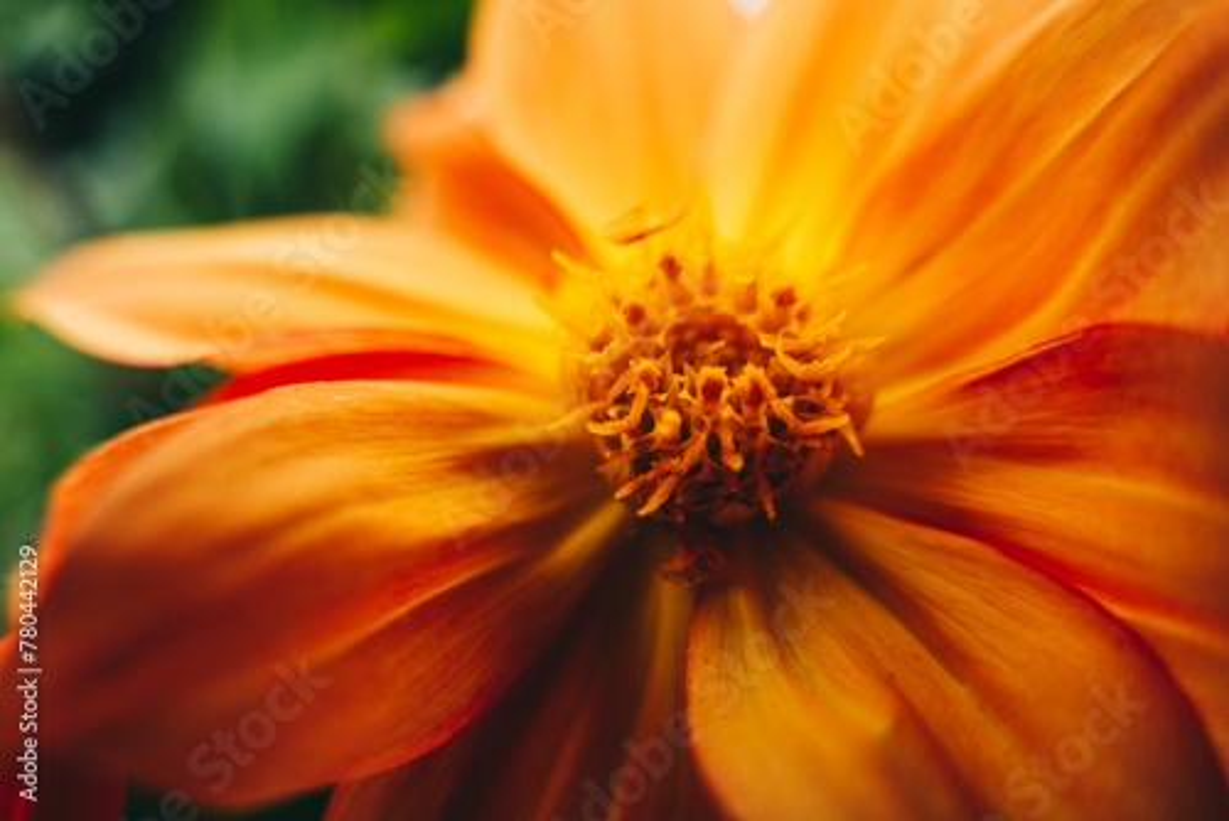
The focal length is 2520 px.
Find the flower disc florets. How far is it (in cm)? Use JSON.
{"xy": [714, 384], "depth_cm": 14.1}
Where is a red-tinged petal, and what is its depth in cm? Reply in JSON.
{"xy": [281, 293], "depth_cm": 15.5}
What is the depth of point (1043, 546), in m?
0.136
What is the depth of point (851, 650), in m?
0.136
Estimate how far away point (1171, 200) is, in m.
0.134
